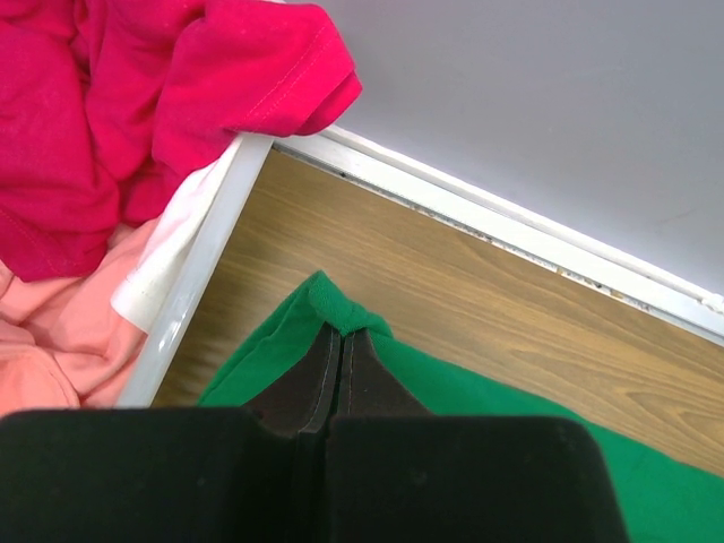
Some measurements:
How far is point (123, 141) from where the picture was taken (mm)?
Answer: around 252 mm
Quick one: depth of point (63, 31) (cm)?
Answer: around 25.5 cm
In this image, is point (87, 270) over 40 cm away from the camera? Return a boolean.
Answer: false
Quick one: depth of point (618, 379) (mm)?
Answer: around 336 mm
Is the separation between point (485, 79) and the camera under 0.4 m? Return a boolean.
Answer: true
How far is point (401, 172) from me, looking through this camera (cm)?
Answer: around 35.2 cm
